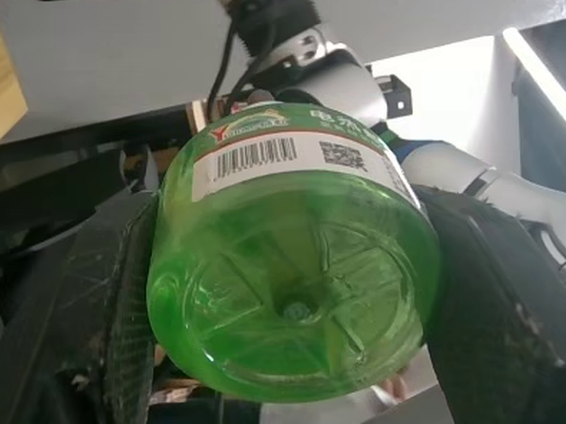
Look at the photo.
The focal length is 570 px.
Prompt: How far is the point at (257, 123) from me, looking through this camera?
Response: 3.4 inches.

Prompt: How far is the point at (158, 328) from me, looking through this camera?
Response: 3.2 inches.

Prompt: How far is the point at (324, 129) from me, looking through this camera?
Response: 3.3 inches.

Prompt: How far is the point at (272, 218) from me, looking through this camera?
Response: 2.9 inches.

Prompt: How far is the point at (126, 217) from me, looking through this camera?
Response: 3.2 inches.

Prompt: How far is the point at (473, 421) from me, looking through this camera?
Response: 3.0 inches.

